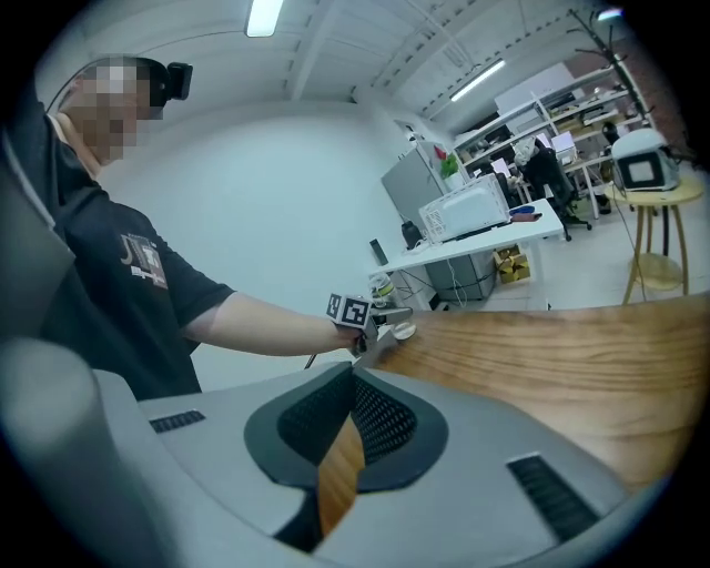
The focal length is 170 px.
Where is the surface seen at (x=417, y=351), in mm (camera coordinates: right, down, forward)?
(147, 153, 347)

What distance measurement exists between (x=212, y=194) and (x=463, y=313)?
4.833 feet

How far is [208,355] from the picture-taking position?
31.16 inches

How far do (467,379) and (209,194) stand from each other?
1.512 m

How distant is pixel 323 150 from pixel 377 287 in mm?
1505

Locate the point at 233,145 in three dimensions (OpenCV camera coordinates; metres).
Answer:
(-0.915, -1.062, 0.923)

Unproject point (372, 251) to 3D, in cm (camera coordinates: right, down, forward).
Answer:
(16.9, -26.3, 137.9)

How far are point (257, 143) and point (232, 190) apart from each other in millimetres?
485

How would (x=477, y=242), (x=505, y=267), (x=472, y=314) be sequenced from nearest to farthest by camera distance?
(x=472, y=314) < (x=477, y=242) < (x=505, y=267)

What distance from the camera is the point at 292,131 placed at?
1.142 meters

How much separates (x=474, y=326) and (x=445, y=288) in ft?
4.589

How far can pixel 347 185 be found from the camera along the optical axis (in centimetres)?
133.2

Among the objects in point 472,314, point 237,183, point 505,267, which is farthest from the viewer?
point 505,267

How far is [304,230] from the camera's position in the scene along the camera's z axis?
1.144 meters

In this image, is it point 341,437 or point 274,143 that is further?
point 274,143

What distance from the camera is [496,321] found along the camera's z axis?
27.5cm

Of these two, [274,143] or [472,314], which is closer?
[472,314]

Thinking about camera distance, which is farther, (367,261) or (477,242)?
(367,261)

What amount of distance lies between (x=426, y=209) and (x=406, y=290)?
2.184 feet

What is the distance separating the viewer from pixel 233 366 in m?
0.856

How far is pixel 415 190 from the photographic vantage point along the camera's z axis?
4.232ft

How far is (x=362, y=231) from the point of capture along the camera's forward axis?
1353 mm

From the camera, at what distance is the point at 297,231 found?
3.676 ft
